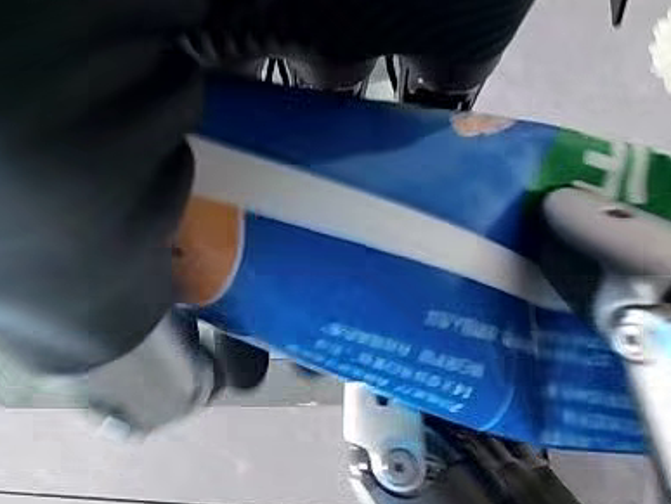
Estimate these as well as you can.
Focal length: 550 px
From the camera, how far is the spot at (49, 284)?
6.6 centimetres, roughly.
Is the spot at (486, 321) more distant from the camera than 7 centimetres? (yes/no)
Yes.
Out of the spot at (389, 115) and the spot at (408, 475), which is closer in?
The spot at (389, 115) sits closer.
